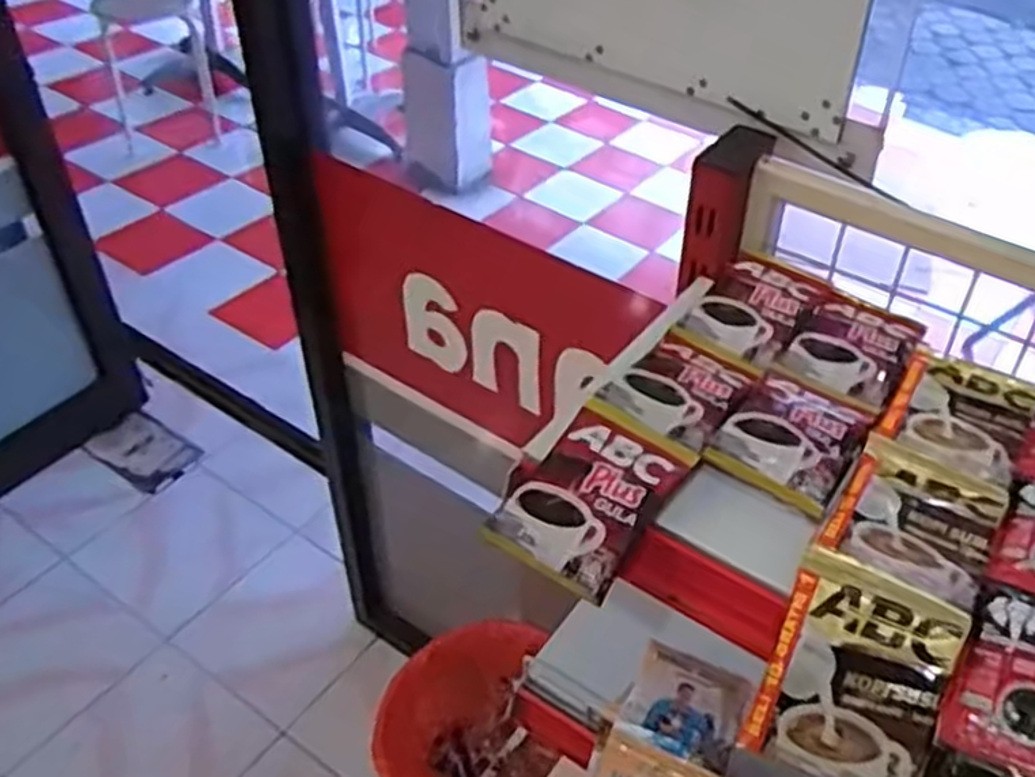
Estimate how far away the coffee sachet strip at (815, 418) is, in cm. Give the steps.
Opposite edges: (867, 303), (760, 487)
Physical span: about 13.8 cm
Span in the image = sqrt((867 - 760)^2 + (487 - 303)^2) = 213 px
Focal length: about 930 px
Depth = focal length * physical span / span in the image = 930 * 13.8 / 213 = 60.3 cm
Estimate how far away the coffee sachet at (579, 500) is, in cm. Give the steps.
Opposite edges: (633, 424), (530, 567)
Physical span: about 10.0 cm
Span in the image = sqrt((633 - 530)^2 + (567 - 424)^2) = 176 px
Depth = focal length * physical span / span in the image = 930 * 10.0 / 176 = 52.8 cm
